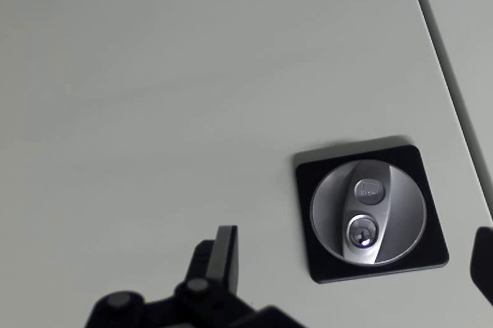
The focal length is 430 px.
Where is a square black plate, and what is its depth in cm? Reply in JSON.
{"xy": [328, 269], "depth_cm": 27.8}
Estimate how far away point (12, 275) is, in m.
0.317
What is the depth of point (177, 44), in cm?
37.7
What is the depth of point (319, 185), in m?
0.301
